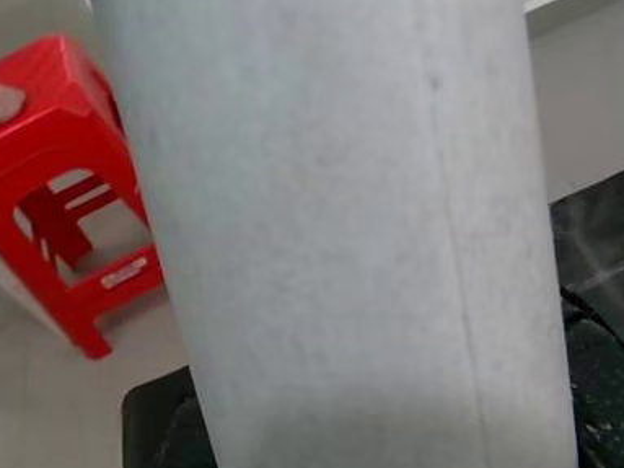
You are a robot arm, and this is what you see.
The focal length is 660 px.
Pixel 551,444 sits 6 cm from the camera.
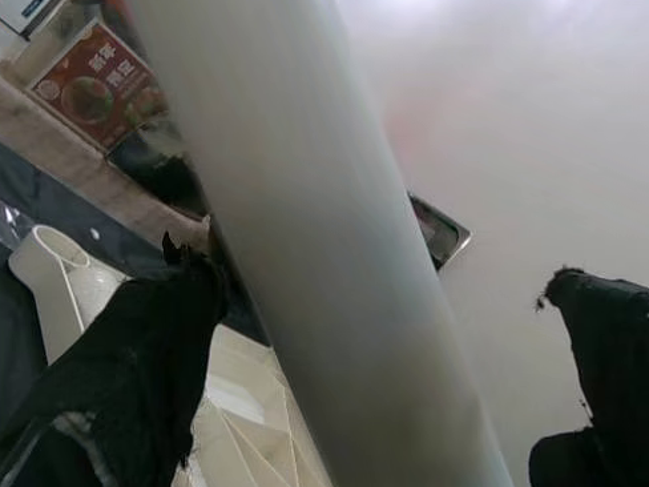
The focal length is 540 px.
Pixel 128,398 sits 7 cm from the camera.
